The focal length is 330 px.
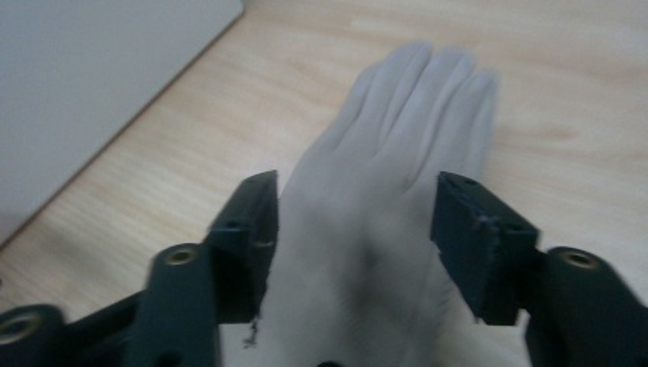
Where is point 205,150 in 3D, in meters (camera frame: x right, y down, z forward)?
(-0.076, -0.021, 0.213)

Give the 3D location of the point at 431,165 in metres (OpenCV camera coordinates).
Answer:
(0.046, -0.007, 0.142)

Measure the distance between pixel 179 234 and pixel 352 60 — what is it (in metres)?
0.166

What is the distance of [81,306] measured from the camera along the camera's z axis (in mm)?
168

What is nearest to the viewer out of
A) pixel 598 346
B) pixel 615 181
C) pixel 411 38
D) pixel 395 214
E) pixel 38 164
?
pixel 598 346

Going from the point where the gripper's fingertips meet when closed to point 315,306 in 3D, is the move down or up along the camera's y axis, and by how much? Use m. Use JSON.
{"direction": "down", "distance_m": 0.037}

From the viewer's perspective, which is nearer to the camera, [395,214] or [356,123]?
[395,214]

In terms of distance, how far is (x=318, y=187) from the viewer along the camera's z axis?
0.157 m

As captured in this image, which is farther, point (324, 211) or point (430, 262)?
point (324, 211)

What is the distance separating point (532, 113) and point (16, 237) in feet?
1.030

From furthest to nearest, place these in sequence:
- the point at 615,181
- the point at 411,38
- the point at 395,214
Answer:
the point at 411,38 > the point at 615,181 > the point at 395,214

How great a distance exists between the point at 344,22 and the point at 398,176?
7.02 inches

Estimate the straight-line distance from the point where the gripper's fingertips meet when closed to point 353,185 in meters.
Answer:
0.037

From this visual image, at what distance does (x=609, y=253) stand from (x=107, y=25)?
0.961 feet

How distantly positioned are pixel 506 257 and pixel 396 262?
5.7 cm

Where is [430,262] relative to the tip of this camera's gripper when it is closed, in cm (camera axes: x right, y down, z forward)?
(3.0, 2.2, 0.9)

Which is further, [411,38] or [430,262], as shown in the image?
[411,38]

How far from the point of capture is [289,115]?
221 millimetres

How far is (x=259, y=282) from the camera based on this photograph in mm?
73

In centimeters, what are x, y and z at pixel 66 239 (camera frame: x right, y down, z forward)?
(-14.9, 3.3, 19.1)

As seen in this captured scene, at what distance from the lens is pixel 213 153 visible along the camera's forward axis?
0.212 m

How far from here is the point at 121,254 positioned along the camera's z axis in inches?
7.14

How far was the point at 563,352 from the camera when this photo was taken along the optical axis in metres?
0.054

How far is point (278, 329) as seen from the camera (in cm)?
11.6

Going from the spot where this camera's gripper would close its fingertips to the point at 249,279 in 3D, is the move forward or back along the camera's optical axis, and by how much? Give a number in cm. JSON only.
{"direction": "back", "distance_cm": 4.3}

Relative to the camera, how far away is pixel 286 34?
0.886 ft

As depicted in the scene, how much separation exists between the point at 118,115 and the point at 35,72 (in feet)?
0.170
